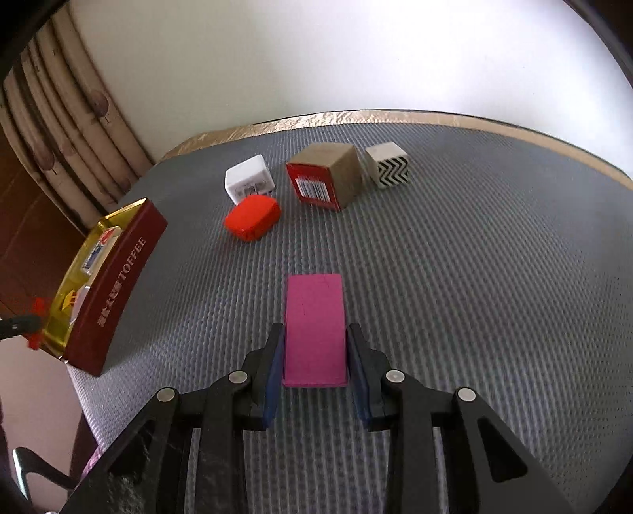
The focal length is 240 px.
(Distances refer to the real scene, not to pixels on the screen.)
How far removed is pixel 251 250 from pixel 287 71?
33.4 cm

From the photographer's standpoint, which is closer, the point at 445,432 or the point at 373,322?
the point at 445,432

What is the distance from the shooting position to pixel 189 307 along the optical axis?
18.3 centimetres

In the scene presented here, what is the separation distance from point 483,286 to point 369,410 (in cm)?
11.5

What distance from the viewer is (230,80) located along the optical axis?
0.35 m

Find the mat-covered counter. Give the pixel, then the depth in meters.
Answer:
(474, 276), 0.133 meters

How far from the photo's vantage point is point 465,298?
127 millimetres

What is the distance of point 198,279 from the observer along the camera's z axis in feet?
0.65

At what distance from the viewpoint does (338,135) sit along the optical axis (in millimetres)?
284

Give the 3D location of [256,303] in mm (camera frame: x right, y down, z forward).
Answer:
(-40, 21, 167)

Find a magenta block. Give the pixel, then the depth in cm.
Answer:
(314, 327), 11.8 cm

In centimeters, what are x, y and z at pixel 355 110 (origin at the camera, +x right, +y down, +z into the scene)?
(6.7, -26.4, 32.3)

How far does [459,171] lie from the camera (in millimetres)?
190

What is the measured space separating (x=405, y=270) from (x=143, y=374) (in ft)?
0.73

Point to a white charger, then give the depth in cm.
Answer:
(247, 180), 22.7 cm

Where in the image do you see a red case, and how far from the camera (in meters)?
(253, 217), 0.202 meters

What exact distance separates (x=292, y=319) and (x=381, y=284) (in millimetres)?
62

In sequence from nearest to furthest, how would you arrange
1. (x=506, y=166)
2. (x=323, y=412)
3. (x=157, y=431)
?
1. (x=157, y=431)
2. (x=323, y=412)
3. (x=506, y=166)

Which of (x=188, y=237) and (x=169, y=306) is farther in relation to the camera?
(x=188, y=237)

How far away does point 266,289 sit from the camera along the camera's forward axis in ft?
0.56

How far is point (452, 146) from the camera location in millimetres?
216

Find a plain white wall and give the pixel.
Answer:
[316,59]
